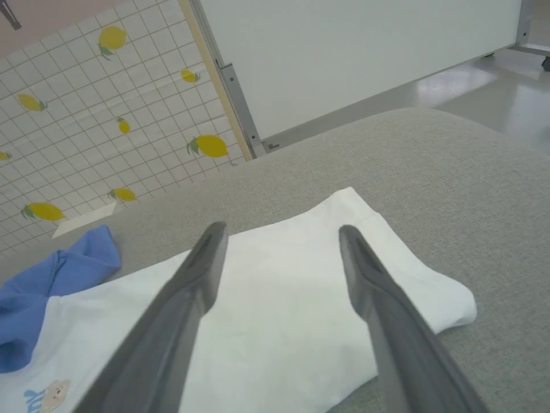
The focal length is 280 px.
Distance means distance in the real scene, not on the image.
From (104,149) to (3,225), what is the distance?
447 millimetres

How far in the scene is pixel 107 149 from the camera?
799 millimetres

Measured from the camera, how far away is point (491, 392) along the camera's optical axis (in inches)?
5.83

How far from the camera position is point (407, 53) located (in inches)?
38.84

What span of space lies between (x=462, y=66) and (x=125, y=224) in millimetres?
1421

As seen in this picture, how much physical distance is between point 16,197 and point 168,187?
0.448 metres

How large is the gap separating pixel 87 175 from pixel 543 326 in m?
0.996

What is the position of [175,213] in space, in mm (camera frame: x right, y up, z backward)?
(-127, -9, -359)

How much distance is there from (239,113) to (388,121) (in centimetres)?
66.6

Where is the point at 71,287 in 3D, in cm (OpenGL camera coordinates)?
(-21.2, -8.4, -28.9)

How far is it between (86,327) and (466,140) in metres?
0.437

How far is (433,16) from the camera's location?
933mm

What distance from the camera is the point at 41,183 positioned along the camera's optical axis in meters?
0.816

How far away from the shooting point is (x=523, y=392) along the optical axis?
0.144 m

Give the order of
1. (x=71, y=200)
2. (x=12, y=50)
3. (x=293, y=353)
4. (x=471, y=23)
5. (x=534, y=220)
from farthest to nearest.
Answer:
(x=471, y=23) → (x=71, y=200) → (x=12, y=50) → (x=534, y=220) → (x=293, y=353)

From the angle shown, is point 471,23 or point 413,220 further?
point 471,23

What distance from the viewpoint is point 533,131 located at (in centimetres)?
79.7

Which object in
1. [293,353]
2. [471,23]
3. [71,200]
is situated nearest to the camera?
[293,353]

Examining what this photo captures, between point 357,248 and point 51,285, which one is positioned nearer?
point 357,248

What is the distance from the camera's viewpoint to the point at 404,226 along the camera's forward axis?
0.244 metres

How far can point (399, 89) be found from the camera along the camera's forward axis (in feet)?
3.477

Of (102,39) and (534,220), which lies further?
(102,39)

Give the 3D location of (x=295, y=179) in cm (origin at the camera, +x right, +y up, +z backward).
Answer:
(2.6, 3.3, -34.2)
